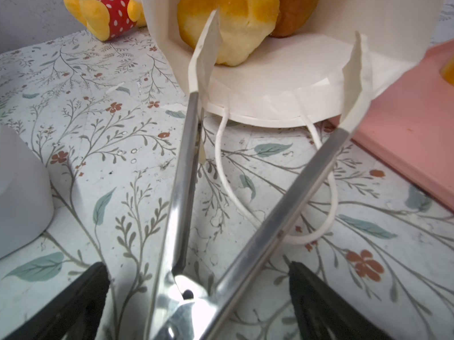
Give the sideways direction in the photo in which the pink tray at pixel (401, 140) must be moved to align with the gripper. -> left
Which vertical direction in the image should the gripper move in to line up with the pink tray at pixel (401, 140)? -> up
